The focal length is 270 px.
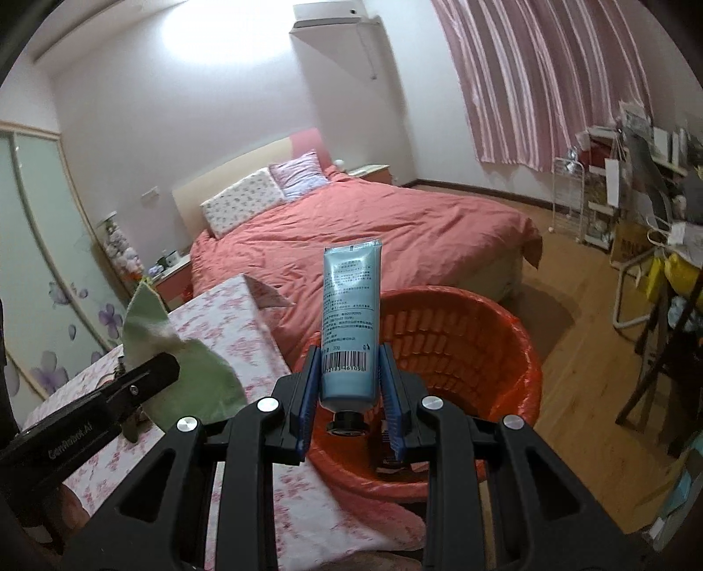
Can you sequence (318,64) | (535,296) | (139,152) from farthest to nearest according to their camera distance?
(318,64) → (139,152) → (535,296)

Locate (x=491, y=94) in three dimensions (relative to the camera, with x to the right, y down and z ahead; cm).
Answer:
(118.2, -161.9, 164.0)

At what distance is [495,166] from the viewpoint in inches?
83.29

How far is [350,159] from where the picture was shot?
2624mm

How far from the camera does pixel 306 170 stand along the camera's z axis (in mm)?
2262

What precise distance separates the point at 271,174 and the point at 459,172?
6.215 ft

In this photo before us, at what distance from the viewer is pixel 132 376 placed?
0.327ft

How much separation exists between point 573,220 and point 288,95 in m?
2.731

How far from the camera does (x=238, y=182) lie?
2.032 metres

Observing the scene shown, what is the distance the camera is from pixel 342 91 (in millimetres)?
2291

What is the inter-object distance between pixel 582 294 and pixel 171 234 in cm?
305.4

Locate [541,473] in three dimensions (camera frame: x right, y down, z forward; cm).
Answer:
(5.0, 4.9, 4.5)

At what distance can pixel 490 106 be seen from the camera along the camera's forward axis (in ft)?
5.703

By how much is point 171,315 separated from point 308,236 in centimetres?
95.6

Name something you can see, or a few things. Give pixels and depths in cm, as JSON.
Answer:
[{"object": "black cap", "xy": [348, 424], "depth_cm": 9.7}]

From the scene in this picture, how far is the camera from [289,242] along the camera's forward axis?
56.41 inches

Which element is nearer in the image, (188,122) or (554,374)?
(554,374)

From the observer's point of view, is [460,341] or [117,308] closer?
[460,341]
